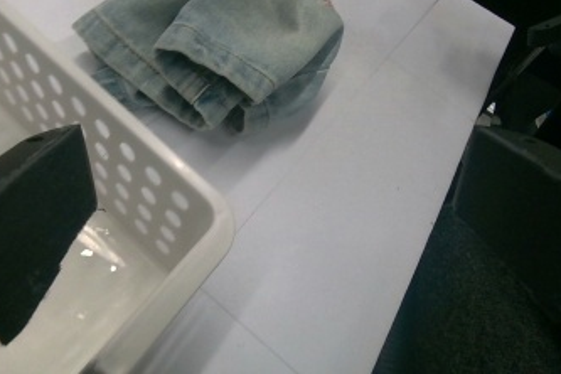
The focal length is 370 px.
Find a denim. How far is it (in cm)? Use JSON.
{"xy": [213, 41], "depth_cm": 20.9}
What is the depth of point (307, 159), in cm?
27.2
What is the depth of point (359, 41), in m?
0.376
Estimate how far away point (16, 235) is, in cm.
6.3
